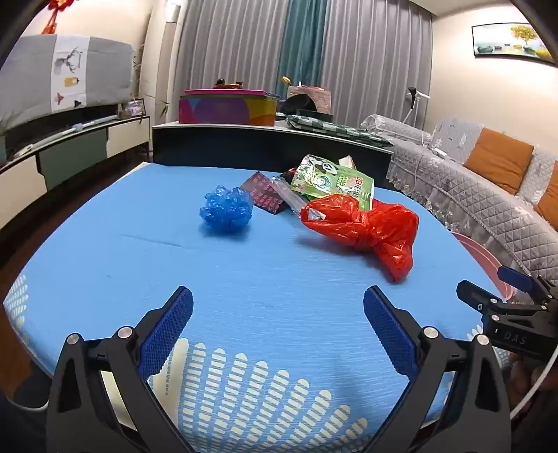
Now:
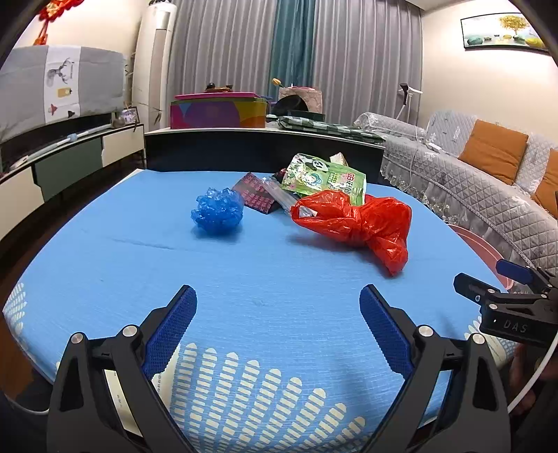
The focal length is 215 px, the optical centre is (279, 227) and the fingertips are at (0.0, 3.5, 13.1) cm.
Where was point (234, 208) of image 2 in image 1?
[244, 208]
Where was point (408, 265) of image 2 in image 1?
[413, 271]
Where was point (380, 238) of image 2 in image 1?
[387, 244]
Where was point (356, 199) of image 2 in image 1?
[364, 204]
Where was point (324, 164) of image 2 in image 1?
[333, 167]
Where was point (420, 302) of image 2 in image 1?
[423, 309]
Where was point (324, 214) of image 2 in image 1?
[333, 218]
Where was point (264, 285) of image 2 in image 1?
[273, 287]
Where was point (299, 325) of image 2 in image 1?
[306, 328]
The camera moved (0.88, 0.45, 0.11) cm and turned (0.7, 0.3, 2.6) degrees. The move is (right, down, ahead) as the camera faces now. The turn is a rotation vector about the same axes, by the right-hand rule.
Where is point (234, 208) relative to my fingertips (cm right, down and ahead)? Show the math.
Same point in image 1: (244, 208)
Lens distortion: small
Corrected for the turn = (244, 208) rotated by (-0.7, -0.3, -2.6) degrees = (242, 212)
Disparity in x = 242 - 234 = 8 px, too small to triangulate
Depth: about 23.9 cm
Right of the camera = (x - centre x) * depth / focal length = (234 - 279) * 23.9 / 215 = -5.0 cm
Down from the camera = (y - centre y) * depth / focal length = (208 - 227) * 23.9 / 215 = -2.1 cm
From the fingertips = (right, down, depth) - fingertips = (-5.0, -2.1, 23.9) - (0.0, 3.5, 13.1) = (-5.0, -5.6, 10.8) cm
Between the fingers? no
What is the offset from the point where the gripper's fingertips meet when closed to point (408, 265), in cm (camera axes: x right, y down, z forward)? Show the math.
Same point in image 1: (413, 271)
Lens distortion: too large to triangulate
Depth: about 22.8 cm
Right of the camera: about 16.0 cm
Down from the camera: about 4.6 cm
From the fingertips = (right, down, depth) - fingertips = (16.0, 4.6, 22.8) - (0.0, 3.5, 13.1) = (16.0, 1.1, 9.7) cm
Between the fingers? no
